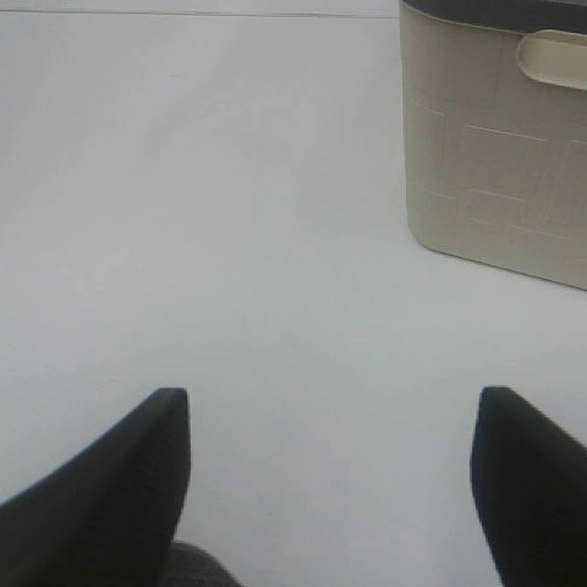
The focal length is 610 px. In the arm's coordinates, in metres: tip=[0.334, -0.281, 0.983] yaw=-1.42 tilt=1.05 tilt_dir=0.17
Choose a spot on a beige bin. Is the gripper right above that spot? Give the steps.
Beige bin: pixel (561, 159)
Where the gripper would land: below the picture
Error right in the picture: about 0.130 m
Error up in the picture: about 0.211 m
Picture right, in the arm's axes = (cos(yaw), sin(yaw)) = (cos(-1.42), sin(-1.42)) = (0.150, -0.989)
Picture up, in the arm's axes = (-sin(yaw), cos(yaw)) = (0.989, 0.150)
Move = error right * picture right + error up * picture up = 0.130 * (0.150, -0.989) + 0.211 * (0.989, 0.150) = (0.228, -0.097) m
New position = tip + move = (0.334, -0.281) + (0.228, -0.097) = (0.562, -0.378) m
Distance to move = sqrt(0.228^2 + (-0.097)^2) = 0.248 m
Lined up (within 0.02 m)? 0.248 >= 0.02, so no
